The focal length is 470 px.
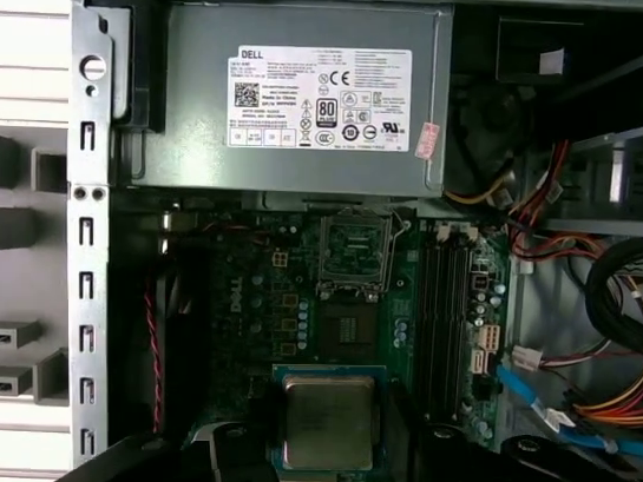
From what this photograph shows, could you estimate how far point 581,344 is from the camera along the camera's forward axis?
0.371 m

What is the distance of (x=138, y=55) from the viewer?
0.186 metres

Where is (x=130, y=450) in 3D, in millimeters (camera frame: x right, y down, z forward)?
(-40, 44, 96)

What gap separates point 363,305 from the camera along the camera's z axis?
1.137 ft

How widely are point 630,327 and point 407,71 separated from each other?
0.805 feet

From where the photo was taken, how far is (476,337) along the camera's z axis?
35.1 centimetres

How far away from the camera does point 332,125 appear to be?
0.658ft

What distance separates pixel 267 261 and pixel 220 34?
179 millimetres

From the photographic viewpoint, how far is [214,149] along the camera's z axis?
20.0cm

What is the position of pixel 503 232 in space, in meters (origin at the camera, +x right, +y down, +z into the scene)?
(0.134, -0.006, 0.346)

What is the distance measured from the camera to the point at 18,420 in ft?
1.175

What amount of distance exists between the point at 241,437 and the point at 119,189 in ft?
0.436

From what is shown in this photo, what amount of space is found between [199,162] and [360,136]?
0.070 metres

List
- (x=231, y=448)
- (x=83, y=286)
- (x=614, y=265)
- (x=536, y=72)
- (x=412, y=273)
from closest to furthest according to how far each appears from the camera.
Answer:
(x=231, y=448) < (x=83, y=286) < (x=536, y=72) < (x=614, y=265) < (x=412, y=273)

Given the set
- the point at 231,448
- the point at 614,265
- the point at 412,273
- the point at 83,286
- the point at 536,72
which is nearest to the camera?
the point at 231,448

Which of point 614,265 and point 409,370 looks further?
point 409,370

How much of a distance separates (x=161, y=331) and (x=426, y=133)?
0.470 ft

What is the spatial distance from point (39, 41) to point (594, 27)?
0.365 metres

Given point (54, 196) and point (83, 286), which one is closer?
point (83, 286)

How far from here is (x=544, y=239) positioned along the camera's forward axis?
0.339m

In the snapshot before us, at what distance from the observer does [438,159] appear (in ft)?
0.664

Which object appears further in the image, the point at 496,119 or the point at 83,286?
the point at 496,119

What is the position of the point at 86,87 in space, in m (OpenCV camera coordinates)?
(-0.093, -0.061, 0.183)
